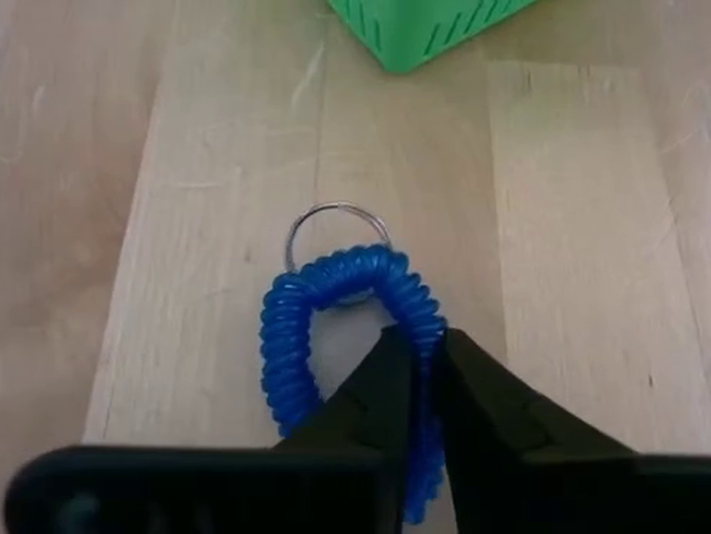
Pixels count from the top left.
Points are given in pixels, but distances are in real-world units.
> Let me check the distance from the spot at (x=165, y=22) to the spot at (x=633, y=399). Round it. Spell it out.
fourteen centimetres
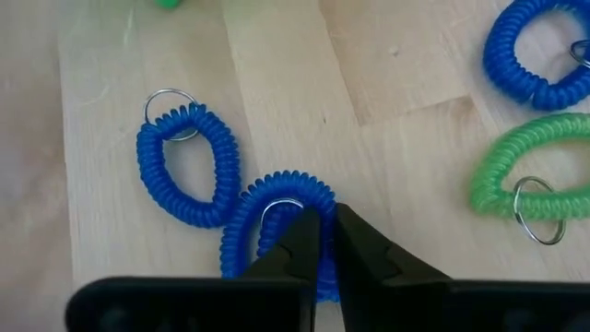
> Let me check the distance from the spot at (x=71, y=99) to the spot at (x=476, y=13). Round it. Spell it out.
twenty centimetres
